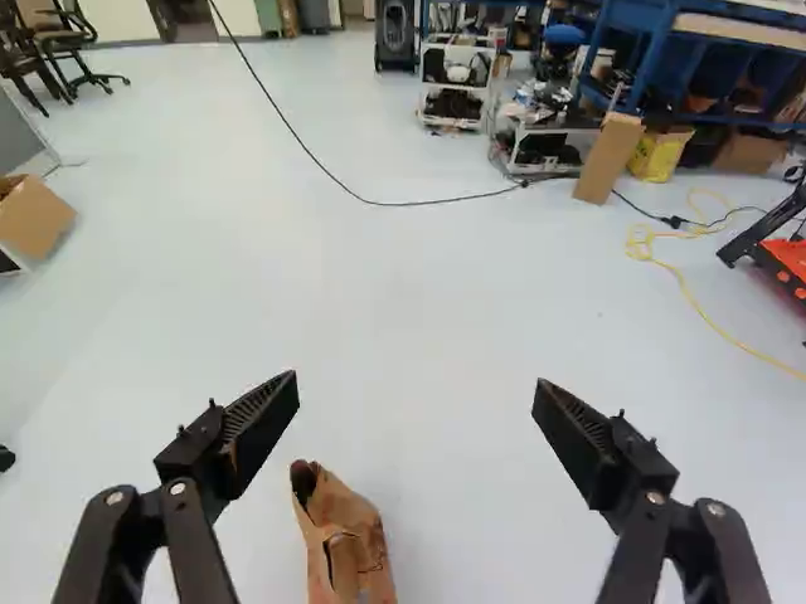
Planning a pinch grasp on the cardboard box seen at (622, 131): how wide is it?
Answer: 20.9 cm
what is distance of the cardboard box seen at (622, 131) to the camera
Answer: 163.2 cm
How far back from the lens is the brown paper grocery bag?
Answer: 59.6 cm
